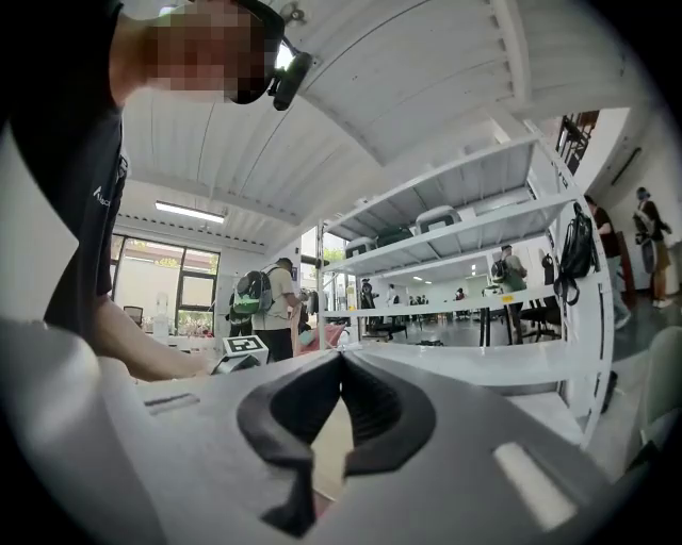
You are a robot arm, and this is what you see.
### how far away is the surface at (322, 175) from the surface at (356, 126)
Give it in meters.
Roughly 0.941 meters

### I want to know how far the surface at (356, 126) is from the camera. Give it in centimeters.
Roughly 152.1 centimeters

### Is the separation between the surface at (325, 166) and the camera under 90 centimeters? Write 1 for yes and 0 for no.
0

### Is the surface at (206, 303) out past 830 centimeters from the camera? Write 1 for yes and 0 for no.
0

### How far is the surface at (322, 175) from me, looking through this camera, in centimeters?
Roughly 230.3 centimeters

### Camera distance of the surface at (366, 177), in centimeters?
Roughly 214.6 centimeters

